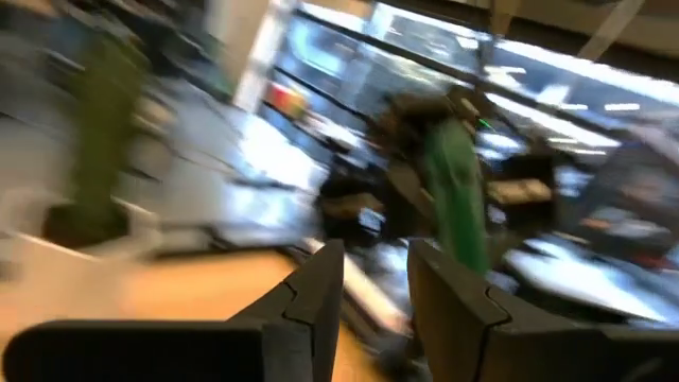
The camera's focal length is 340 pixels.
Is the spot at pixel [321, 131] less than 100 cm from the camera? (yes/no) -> No.
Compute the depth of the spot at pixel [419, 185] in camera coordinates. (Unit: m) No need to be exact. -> 0.26 m.
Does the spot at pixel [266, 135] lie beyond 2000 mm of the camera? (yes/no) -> Yes.
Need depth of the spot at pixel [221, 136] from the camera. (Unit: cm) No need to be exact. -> 388 cm.
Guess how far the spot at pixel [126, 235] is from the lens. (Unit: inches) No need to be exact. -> 18 in.
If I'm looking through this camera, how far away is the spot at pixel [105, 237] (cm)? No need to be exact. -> 42 cm.
